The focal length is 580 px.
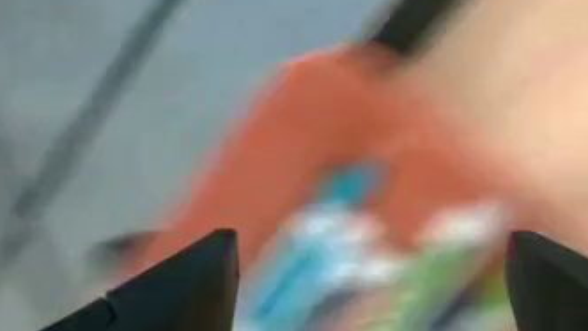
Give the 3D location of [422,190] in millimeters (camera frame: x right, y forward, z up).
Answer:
(60, 267, -12)

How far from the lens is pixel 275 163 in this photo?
0.852 feet

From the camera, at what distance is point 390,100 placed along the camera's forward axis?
22.5 centimetres

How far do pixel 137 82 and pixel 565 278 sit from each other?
5.399ft

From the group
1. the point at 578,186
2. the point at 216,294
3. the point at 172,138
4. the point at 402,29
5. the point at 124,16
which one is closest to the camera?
the point at 216,294

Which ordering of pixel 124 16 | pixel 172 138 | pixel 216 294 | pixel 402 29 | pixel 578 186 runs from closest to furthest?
pixel 216 294
pixel 578 186
pixel 402 29
pixel 172 138
pixel 124 16

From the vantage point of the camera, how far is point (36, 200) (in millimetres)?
1803

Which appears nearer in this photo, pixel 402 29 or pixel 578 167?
pixel 578 167

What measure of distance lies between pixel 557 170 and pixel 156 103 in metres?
1.429

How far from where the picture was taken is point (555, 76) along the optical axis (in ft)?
0.806

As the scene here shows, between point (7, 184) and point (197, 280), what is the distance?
204.9 centimetres

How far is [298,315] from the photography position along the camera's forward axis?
0.905ft

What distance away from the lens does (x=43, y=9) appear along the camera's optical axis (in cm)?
199.6

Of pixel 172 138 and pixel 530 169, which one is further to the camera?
pixel 172 138

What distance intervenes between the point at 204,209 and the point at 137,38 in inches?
60.50

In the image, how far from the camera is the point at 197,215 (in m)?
0.253

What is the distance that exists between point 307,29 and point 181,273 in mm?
1282

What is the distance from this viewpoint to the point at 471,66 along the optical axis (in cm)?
26.8

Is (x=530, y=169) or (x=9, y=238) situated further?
(x=9, y=238)

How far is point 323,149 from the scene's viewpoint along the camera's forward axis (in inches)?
10.69

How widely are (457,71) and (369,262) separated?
0.328 feet

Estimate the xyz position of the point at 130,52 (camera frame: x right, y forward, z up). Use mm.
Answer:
(-477, 1682, 331)

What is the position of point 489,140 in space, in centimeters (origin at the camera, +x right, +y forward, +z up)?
(8.9, 25.7, 1.1)
